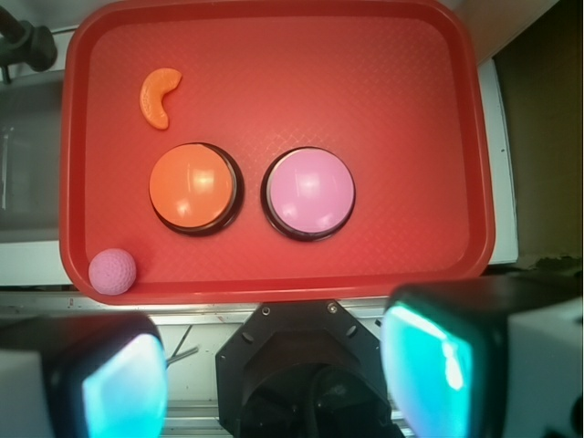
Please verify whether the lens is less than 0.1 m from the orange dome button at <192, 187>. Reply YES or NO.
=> NO
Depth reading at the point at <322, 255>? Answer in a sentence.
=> The z-distance from the camera to the point at <322, 255> is 0.29 m.
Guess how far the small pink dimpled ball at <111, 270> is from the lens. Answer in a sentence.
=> The small pink dimpled ball at <111, 270> is at a depth of 0.25 m.
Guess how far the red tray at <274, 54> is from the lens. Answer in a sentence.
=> Along the camera's viewing axis, the red tray at <274, 54> is 0.30 m out.
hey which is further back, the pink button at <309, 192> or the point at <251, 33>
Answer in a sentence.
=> When the pink button at <309, 192> and the point at <251, 33> are compared by camera distance, the farther is the point at <251, 33>.
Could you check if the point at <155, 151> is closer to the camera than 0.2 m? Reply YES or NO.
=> NO
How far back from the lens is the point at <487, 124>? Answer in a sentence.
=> The camera is separated from the point at <487, 124> by 0.31 m.
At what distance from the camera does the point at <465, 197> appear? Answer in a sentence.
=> The z-distance from the camera to the point at <465, 197> is 0.29 m.
